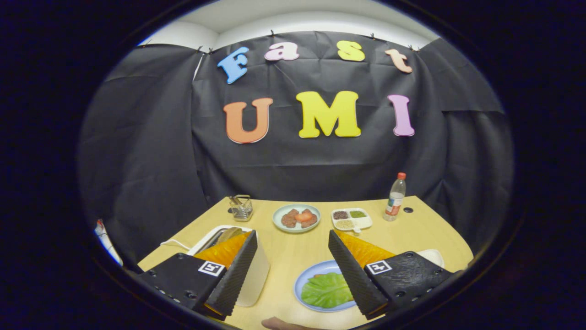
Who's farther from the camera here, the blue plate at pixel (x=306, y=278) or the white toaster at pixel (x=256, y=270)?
blue plate

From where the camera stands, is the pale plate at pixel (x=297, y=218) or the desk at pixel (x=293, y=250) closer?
desk

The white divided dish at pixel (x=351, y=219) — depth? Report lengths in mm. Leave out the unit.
538

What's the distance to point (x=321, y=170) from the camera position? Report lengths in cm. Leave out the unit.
81.6

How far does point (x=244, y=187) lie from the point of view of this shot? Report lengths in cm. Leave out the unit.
86.5

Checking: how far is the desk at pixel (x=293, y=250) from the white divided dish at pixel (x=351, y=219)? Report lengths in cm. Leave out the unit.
27.6

